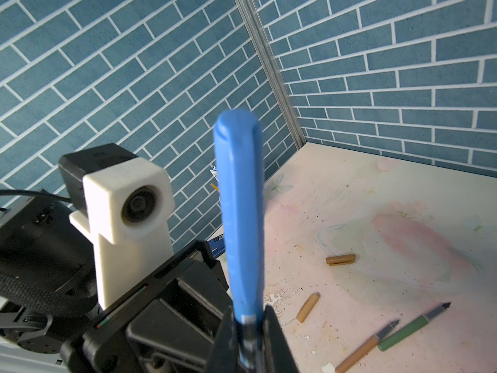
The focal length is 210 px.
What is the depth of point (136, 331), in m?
0.101
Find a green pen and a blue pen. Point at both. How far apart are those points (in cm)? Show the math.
Green pen: pixel (424, 319), depth ≈ 31.7 cm
Blue pen: pixel (249, 266), depth ≈ 6.8 cm
Difference in the image plane ≈ 31.0 cm
Depth difference = 31.7 − 6.8 = 24.9 cm
Distance = √(difference in the image plane² + depth difference²) = √(31.0² + 24.9²) = 39.8 cm
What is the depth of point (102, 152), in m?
0.107
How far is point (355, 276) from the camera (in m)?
0.409
